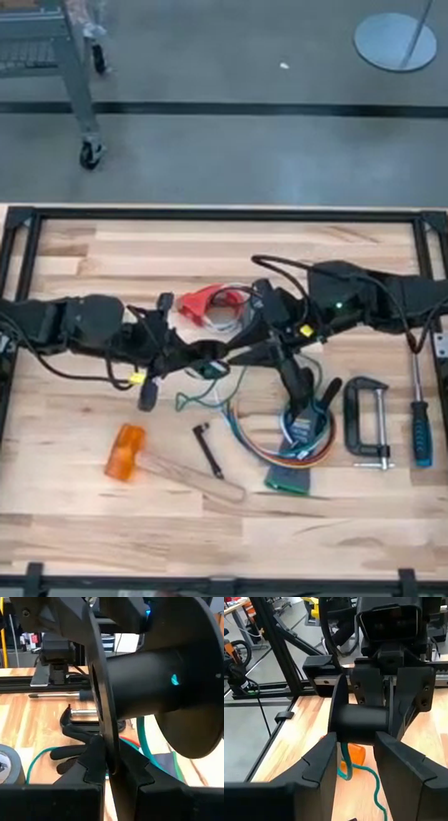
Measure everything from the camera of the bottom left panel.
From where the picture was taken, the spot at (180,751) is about 4.4 inches away.
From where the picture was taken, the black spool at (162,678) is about 3.8 inches away.
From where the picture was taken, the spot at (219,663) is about 3.2 inches away.
